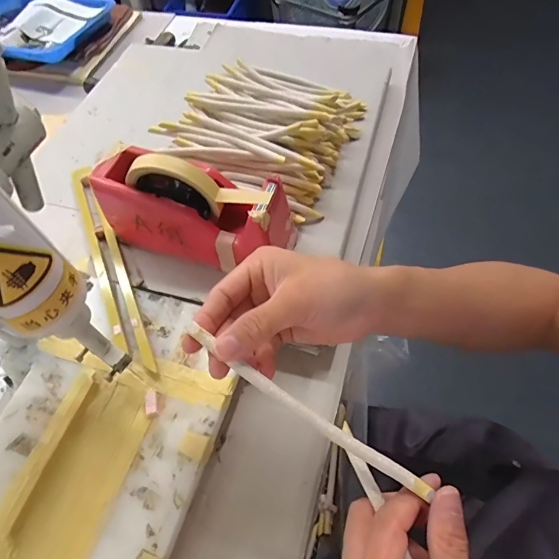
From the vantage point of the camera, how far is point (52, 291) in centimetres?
24.5

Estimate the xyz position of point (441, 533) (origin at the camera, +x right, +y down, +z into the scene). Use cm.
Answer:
(9.5, 14.8, 23.4)

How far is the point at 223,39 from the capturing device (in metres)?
0.67

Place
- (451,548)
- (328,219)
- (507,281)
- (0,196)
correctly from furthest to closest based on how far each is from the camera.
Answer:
(328,219), (507,281), (451,548), (0,196)

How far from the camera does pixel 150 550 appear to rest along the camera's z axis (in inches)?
12.30

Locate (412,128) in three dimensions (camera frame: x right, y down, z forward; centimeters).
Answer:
(25.8, -29.3, 78.1)

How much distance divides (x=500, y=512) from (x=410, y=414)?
242mm

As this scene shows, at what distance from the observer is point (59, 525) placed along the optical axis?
323mm

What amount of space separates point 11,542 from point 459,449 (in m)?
0.48

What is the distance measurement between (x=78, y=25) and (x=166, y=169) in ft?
2.01

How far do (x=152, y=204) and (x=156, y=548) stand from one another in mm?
295

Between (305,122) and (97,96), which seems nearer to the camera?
(305,122)

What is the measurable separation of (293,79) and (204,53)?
0.18 metres

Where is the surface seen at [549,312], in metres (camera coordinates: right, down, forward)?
(0.241, 0.030, 0.361)

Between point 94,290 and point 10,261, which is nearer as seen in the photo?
point 10,261

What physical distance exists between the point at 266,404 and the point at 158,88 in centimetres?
48.3

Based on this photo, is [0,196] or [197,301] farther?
[197,301]

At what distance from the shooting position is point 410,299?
0.31 m

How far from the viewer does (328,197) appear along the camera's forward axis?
0.49 meters

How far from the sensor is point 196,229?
395 millimetres

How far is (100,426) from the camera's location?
0.36 metres

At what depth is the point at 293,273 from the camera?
0.28 metres

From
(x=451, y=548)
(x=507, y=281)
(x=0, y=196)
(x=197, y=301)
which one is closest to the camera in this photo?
(x=0, y=196)
